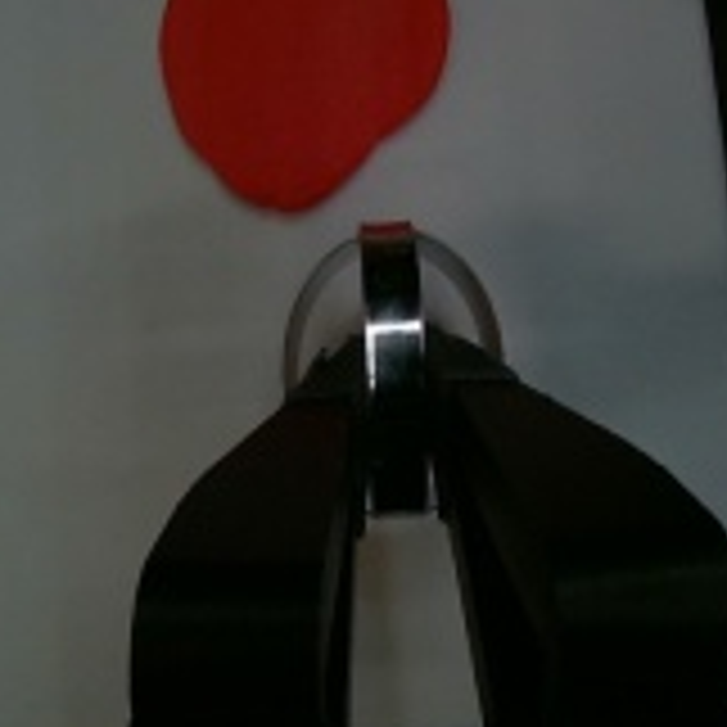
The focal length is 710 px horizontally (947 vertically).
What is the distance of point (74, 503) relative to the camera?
0.778 ft

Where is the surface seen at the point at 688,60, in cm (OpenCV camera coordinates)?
(10.0, -7.0, 21.2)

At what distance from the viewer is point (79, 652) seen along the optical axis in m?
0.238

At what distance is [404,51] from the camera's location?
21.9cm

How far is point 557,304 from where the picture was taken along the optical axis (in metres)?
0.217

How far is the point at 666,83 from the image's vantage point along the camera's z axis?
0.213m

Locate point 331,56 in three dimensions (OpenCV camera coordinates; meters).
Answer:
(-0.010, -0.074, 0.222)

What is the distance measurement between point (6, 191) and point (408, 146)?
14.0 cm

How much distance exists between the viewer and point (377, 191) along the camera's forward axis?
0.732 feet

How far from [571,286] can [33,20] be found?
195 mm

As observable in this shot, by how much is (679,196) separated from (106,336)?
0.612ft

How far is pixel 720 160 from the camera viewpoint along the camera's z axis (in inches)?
8.35

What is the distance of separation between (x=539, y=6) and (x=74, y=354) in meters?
0.175

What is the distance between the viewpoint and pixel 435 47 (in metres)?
0.219

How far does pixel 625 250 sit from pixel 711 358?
1.37 inches

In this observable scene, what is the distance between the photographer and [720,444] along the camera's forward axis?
21.3 centimetres

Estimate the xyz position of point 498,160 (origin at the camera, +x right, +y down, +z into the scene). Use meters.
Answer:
(0.042, -0.048, 0.218)

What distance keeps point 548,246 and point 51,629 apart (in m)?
0.187
